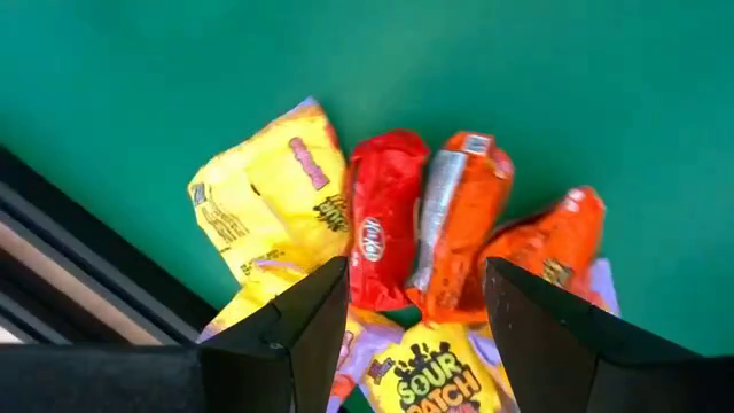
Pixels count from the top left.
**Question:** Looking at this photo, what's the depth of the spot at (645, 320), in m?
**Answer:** ~0.17 m

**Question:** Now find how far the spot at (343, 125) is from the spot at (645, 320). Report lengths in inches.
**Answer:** ~7 in

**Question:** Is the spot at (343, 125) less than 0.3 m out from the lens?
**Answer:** yes

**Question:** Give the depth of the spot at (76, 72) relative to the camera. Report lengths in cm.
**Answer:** ~17 cm

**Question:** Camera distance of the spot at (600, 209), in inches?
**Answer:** ~6 in

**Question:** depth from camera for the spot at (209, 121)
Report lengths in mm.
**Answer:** ~171 mm

